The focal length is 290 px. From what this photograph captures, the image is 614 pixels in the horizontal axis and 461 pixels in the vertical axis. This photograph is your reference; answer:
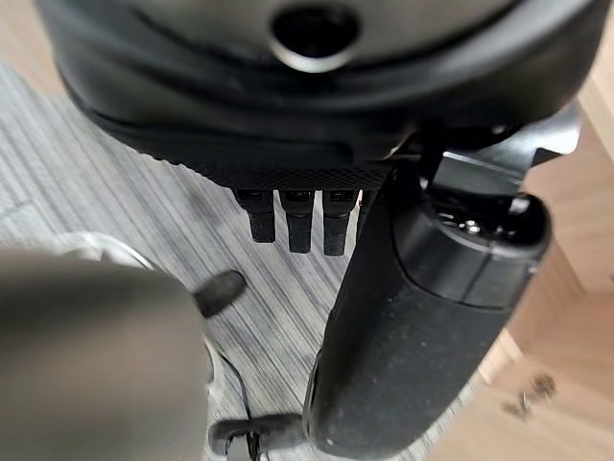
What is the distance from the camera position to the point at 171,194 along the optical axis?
52.8 centimetres

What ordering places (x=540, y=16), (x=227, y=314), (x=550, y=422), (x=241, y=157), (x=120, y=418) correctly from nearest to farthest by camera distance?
(x=540, y=16), (x=241, y=157), (x=120, y=418), (x=550, y=422), (x=227, y=314)

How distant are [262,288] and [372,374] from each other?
1.648 ft

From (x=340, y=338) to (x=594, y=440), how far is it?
46.3cm

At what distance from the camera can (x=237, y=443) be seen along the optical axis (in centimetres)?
50.0

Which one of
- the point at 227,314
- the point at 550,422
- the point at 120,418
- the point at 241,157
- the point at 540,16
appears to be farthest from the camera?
the point at 227,314

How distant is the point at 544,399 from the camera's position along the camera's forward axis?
0.41 m

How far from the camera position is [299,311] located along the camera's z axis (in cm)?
55.7

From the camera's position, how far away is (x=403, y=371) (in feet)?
0.20

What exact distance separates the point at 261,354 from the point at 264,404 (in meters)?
0.09

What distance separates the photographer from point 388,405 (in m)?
0.07

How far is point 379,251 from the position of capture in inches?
2.23

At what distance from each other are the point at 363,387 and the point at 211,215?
20.62 inches

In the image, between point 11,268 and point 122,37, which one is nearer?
point 122,37

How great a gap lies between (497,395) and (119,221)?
702mm

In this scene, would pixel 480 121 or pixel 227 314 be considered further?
pixel 227 314

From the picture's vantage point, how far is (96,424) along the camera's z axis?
7.7 centimetres

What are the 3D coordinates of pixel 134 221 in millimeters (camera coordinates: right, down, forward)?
(-329, -36, 515)

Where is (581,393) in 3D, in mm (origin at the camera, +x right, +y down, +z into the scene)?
(348, 202, 385)

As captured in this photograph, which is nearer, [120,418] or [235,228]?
[120,418]

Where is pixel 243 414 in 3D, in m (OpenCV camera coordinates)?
(-0.141, 0.313, 0.529)

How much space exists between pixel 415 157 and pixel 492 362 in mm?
547

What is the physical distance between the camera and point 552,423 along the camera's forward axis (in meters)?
0.38
